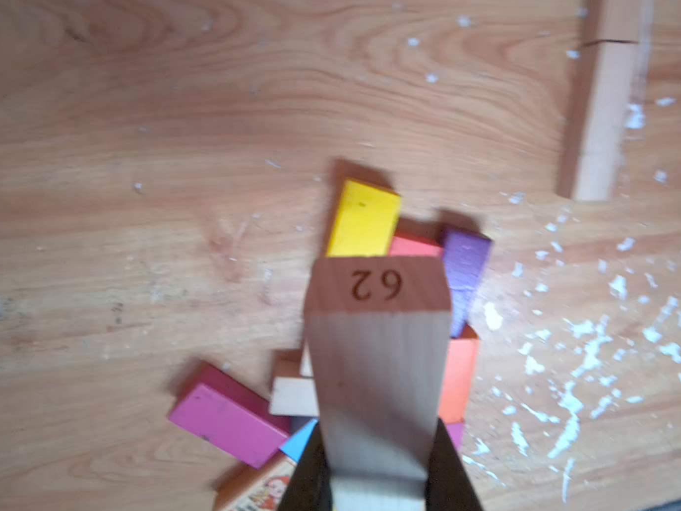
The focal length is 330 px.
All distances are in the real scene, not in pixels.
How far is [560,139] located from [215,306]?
213 millimetres

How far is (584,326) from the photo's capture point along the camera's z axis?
221 mm

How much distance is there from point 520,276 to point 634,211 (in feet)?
0.28

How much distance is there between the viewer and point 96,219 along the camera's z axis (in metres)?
0.17

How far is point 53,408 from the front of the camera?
0.20 metres

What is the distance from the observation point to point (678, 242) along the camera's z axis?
0.21 meters

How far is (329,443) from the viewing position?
0.08 m

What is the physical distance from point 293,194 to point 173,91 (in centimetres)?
6.5

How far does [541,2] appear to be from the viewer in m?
0.15

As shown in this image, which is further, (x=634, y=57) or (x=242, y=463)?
(x=242, y=463)

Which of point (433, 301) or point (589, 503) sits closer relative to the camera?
point (433, 301)

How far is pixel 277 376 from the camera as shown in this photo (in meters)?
0.19

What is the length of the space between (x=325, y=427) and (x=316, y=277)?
33 mm

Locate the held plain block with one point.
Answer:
[379, 371]

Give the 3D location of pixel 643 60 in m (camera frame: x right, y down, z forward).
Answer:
(0.171, -0.104, 0.165)

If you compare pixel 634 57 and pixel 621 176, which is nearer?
pixel 634 57

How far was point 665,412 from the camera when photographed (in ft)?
0.86

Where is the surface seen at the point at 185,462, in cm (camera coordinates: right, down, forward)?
(-9.3, 11.9, 22.3)
